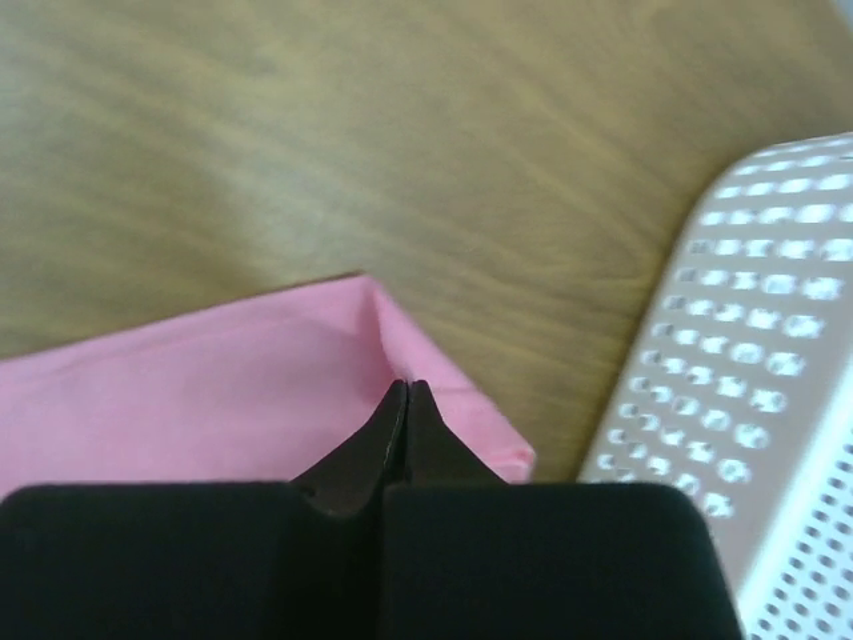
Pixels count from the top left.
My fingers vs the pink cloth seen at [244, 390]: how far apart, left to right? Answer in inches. 1.9 left
